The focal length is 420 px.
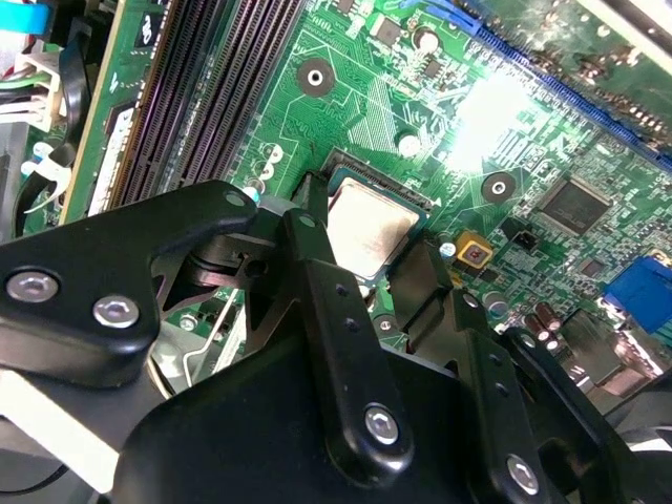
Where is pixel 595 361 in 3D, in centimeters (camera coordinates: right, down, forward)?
(10.1, 4.3, 15.9)

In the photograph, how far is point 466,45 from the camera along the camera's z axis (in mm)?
127

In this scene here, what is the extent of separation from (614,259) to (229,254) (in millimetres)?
150

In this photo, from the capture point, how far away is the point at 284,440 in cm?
6.0

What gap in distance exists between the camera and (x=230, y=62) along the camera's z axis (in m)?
0.13

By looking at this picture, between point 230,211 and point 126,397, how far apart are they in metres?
0.05

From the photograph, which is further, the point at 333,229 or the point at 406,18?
the point at 333,229

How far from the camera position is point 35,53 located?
0.11m

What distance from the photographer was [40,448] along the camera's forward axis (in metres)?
0.06

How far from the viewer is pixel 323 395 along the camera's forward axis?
0.220 feet

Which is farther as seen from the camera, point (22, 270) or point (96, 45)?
point (96, 45)

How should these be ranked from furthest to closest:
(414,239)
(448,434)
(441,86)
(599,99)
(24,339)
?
(414,239), (441,86), (599,99), (448,434), (24,339)

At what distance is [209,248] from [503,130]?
0.10 meters

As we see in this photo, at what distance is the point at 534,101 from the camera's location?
0.14 meters

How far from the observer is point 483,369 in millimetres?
89

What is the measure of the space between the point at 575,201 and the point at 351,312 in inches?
4.39

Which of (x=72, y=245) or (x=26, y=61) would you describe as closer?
(x=72, y=245)

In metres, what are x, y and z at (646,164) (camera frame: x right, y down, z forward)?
(0.109, -0.030, 0.144)

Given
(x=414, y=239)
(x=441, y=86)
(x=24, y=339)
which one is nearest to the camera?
(x=24, y=339)

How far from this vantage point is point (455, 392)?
8.8 cm

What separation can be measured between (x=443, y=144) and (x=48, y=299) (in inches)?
4.84

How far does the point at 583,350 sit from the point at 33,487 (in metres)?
0.27

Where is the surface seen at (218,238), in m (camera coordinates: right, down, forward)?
(-0.028, -0.003, 0.101)
